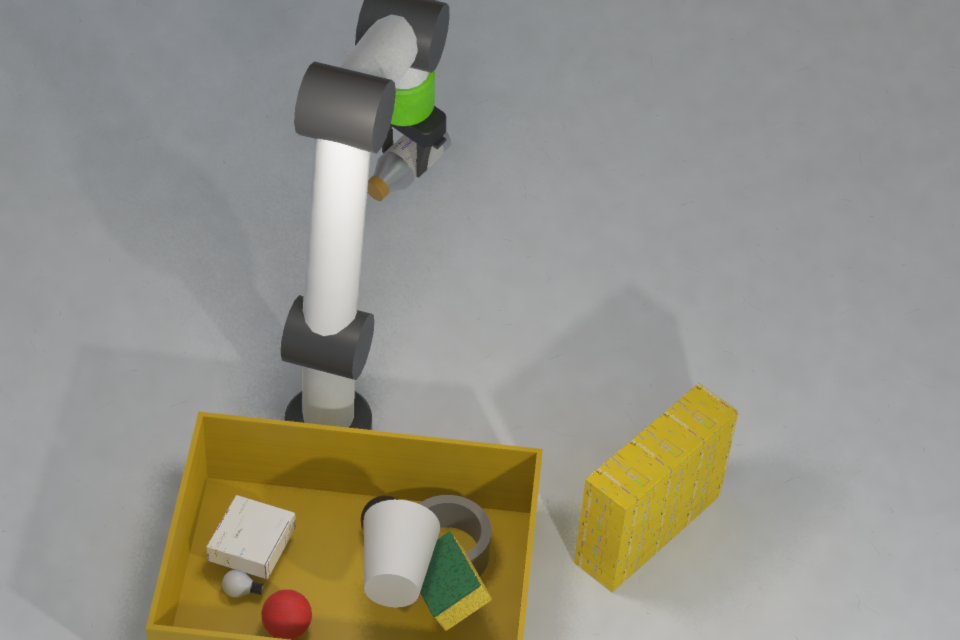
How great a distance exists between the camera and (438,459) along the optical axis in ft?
8.19

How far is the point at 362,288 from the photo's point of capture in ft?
9.14

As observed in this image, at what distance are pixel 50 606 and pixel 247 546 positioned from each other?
23.3 centimetres

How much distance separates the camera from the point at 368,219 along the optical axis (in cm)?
286.8

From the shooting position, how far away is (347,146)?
2.29 meters

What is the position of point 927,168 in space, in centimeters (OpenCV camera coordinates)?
(62.1, -21.0, 298.5)

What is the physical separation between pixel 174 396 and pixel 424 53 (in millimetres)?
557

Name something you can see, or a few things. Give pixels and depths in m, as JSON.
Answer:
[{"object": "box", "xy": [654, 487], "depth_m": 2.396}, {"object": "bottle", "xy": [399, 167], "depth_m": 2.631}]

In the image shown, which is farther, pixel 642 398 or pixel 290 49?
pixel 290 49

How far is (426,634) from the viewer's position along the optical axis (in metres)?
2.44

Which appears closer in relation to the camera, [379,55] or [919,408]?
[379,55]

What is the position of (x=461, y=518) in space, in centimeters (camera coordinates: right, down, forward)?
(-2.2, 23.2, 251.6)

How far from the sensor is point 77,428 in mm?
2611

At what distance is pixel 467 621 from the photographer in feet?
8.04

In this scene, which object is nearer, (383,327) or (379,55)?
(379,55)

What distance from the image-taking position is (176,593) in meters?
2.43

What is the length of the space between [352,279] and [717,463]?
18.97 inches

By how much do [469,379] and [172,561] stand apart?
0.49 metres
